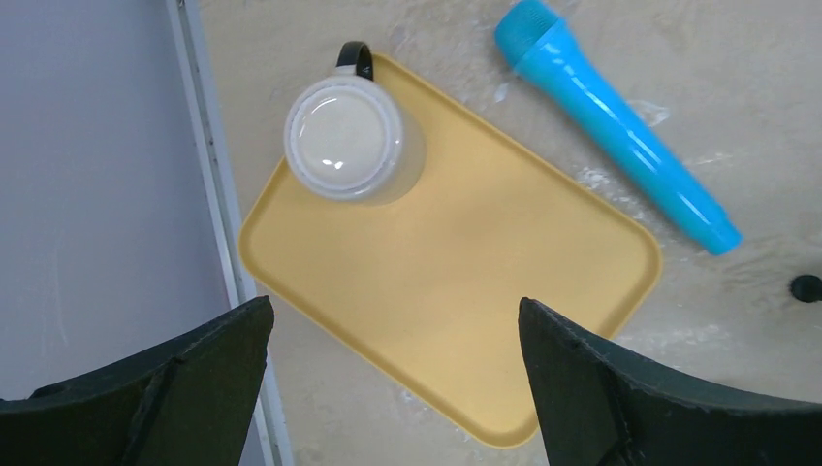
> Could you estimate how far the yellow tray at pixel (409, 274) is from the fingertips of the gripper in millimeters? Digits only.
210
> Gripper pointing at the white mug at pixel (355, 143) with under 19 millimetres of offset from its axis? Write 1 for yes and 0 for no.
0
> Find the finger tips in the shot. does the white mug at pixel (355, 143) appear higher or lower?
higher
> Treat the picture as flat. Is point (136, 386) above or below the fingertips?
below
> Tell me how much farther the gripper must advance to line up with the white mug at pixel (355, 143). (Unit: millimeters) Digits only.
143
